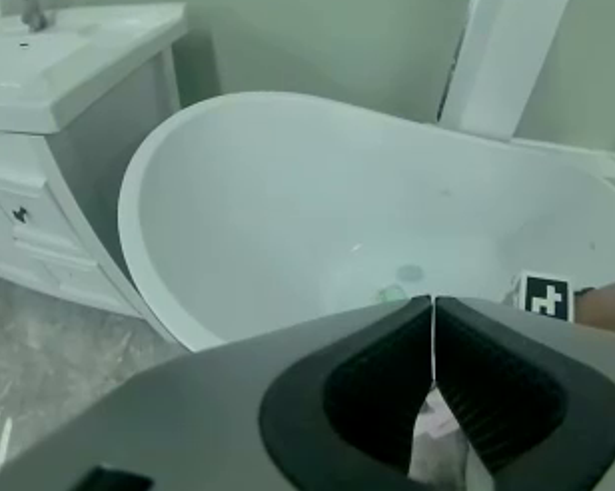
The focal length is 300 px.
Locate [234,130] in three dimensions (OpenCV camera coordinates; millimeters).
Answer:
(-182, -257, 711)

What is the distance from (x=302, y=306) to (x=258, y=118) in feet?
1.719

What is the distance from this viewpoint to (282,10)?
0.780m

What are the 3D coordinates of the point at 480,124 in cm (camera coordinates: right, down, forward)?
(54.4, -38.1, 81.2)

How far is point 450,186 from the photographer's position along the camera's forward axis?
0.927m

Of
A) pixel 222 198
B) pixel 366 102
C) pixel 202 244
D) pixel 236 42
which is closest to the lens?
pixel 202 244

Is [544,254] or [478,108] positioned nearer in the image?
[478,108]

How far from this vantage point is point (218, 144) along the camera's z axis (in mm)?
686

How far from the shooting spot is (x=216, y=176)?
2.253ft

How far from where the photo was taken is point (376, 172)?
0.915 metres

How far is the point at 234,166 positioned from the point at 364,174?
394mm

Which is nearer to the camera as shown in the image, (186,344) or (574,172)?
(186,344)

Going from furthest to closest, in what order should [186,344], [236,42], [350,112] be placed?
[236,42] > [350,112] > [186,344]

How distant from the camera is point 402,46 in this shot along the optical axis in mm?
803

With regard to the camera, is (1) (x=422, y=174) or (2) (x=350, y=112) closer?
(2) (x=350, y=112)

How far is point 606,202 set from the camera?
0.705 m

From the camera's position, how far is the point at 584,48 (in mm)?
618

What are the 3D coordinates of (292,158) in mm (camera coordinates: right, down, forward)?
(-48, -231, 833)

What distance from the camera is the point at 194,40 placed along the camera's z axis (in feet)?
2.919

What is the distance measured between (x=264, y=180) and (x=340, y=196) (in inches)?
10.22

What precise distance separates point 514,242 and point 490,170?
371 mm

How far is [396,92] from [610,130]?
1.091 metres

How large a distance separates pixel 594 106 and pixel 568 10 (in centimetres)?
49.3
